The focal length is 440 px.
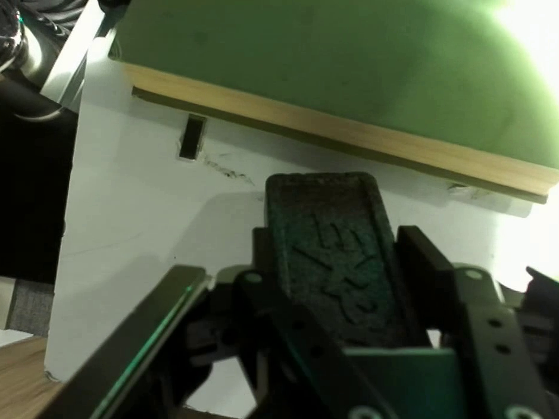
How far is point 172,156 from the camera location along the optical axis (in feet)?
0.820

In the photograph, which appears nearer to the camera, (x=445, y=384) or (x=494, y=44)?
(x=445, y=384)

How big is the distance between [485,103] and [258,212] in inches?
4.79

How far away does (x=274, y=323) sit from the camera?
95 mm

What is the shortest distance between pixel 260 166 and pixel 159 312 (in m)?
0.148

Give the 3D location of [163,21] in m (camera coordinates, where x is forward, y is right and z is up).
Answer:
(0.209, -0.056, 0.091)

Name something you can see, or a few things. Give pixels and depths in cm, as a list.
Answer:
- green block (358, 61): 19.4 cm
- white desk (114, 197): 25.3 cm
- short dark rectangle (192, 137): 24.8 cm
- black eraser (328, 233): 16.6 cm

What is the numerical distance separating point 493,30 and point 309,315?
0.528 ft

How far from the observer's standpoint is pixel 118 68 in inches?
10.10

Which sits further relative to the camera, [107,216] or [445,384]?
[107,216]

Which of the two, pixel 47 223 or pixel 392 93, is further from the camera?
pixel 47 223

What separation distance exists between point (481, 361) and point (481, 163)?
131 mm

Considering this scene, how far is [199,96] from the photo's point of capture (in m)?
0.223

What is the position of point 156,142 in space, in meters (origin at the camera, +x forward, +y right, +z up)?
(0.252, -0.072, 0.039)

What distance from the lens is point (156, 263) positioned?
0.247m

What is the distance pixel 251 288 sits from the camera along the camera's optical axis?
0.117 meters

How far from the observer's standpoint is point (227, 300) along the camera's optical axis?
12.0cm

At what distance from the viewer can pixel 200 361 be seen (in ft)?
0.382
